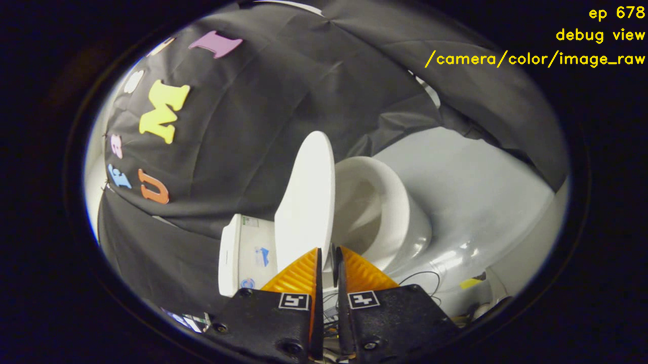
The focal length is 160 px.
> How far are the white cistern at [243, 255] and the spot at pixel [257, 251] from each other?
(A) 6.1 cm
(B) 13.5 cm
A
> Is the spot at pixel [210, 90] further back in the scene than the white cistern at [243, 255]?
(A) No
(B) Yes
B
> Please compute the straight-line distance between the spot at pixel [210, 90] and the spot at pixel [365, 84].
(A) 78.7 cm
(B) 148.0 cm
A
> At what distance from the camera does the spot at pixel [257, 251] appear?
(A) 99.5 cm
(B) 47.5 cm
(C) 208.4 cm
B
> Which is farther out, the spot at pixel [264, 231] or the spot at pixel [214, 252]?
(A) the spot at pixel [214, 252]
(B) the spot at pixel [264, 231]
A
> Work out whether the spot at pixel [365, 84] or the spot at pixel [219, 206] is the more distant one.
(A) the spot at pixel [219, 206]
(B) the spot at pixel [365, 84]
A
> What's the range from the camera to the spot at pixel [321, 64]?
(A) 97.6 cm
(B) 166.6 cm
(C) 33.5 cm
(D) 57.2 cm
D
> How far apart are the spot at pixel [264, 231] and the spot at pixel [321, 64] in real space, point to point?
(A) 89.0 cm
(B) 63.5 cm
A
